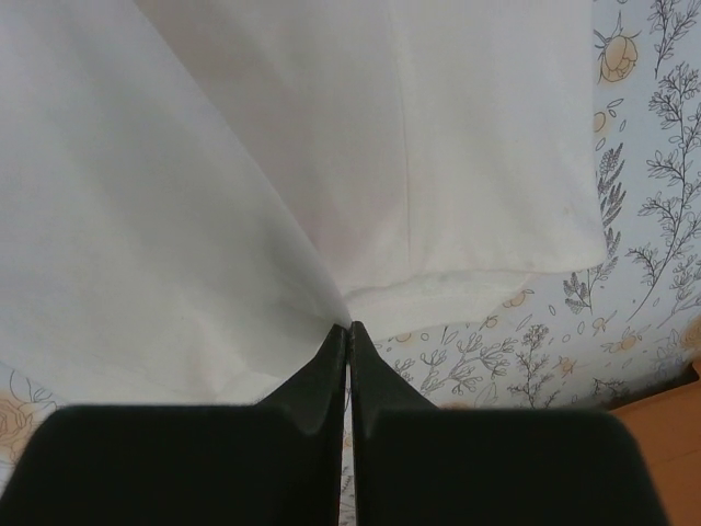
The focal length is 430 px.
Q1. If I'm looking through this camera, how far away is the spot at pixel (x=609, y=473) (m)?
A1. 0.030

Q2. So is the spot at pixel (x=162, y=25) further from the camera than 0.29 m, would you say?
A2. no

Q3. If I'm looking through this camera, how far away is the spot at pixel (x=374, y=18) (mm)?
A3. 148

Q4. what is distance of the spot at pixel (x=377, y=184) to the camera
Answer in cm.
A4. 18.2

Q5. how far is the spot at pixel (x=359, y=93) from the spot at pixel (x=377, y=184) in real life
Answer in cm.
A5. 3.8

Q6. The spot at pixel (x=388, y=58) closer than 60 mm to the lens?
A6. no

